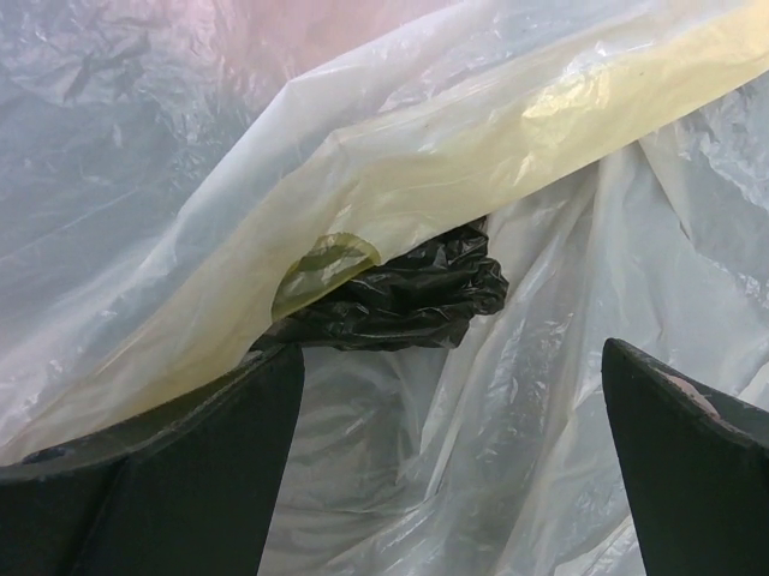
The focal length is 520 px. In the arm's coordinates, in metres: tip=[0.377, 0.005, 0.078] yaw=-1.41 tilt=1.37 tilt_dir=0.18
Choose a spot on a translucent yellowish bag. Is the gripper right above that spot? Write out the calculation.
Translucent yellowish bag: at (612, 131)
Where the gripper would land: (469, 409)
Error right in the picture ≈ 0.051 m
Error up in the picture ≈ 0.058 m
Picture right, in the arm's axes = (cos(yaw), sin(yaw)) = (cos(-1.41), sin(-1.41)) = (0.160, -0.987)
Picture up, in the arm's axes = (-sin(yaw), cos(yaw)) = (0.987, 0.160)
Move = error right × picture right + error up × picture up = 0.051 × (0.160, -0.987) + 0.058 × (0.987, 0.160) = (0.065, -0.041) m
New position = tip + move = (0.377, 0.005) + (0.065, -0.041) = (0.442, -0.036) m
Length of the move = √(0.065² + (-0.041)²) = 0.077 m
Lined up (within 0.02 m)? 0.077 ≥ 0.02, so no
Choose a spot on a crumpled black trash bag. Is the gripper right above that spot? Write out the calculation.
Crumpled black trash bag: at (404, 301)
Where the gripper would land: (469, 409)
Error right in the picture ≈ -0.013 m
Error up in the picture ≈ 0.015 m
Picture right, in the arm's axes = (cos(yaw), sin(yaw)) = (cos(-1.41), sin(-1.41)) = (0.160, -0.987)
Picture up, in the arm's axes = (-sin(yaw), cos(yaw)) = (0.987, 0.160)
Move = error right × picture right + error up × picture up = -0.013 × (0.160, -0.987) + 0.015 × (0.987, 0.160) = (0.013, 0.015) m
New position = tip + move = (0.377, 0.005) + (0.013, 0.015) = (0.390, 0.020) m
Length of the move = √(0.013² + 0.015²) = 0.01985 m
Lined up (within 0.02 m)? 0.01985 < 0.02, so yes
